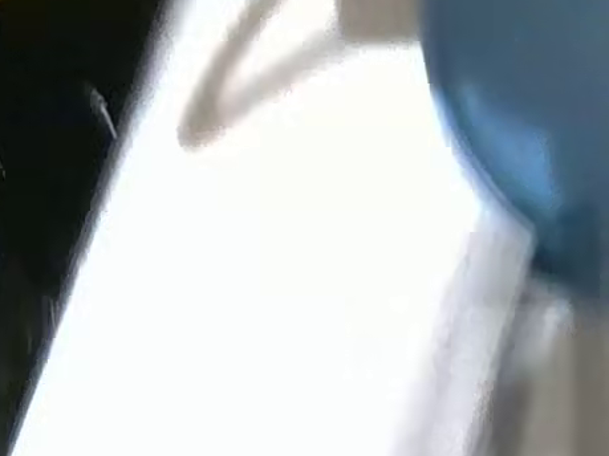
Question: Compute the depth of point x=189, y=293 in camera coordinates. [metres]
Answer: 0.276

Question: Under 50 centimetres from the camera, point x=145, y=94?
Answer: Yes.

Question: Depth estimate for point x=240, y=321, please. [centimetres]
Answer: 27.7

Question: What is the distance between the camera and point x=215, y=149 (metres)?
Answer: 0.266

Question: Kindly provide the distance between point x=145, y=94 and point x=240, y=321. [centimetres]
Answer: 7.2

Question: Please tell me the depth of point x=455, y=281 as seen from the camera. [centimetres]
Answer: 27.1

